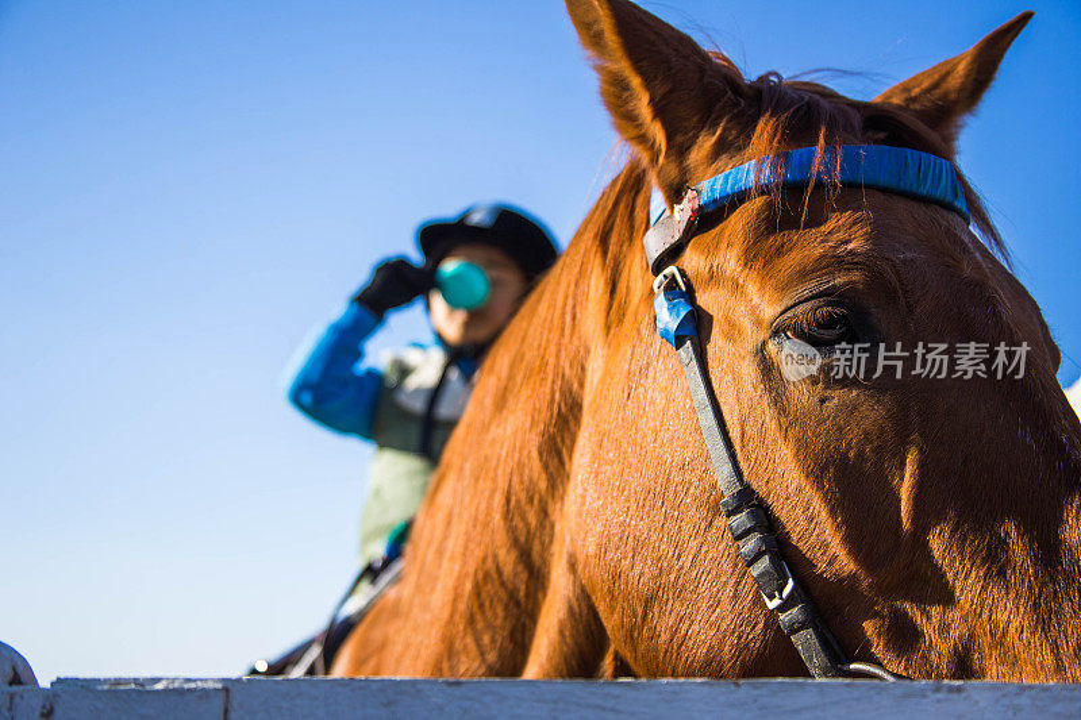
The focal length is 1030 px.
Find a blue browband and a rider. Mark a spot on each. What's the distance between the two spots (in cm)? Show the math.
Blue browband: pixel (801, 174), depth ≈ 82.6 cm
Rider: pixel (416, 373), depth ≈ 174.0 cm
Offset in the image plane ≈ 45.0 cm
Depth offset = 174.0 − 82.6 = 91.4 cm
Straight-line distance = √(offset in the image plane² + depth offset²) = √(45.0² + 91.4²) = 101.9 cm
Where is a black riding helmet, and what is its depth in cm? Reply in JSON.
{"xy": [492, 235], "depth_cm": 187.0}
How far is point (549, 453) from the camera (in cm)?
95.6
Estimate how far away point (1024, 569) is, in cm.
69.4
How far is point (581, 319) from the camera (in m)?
0.989
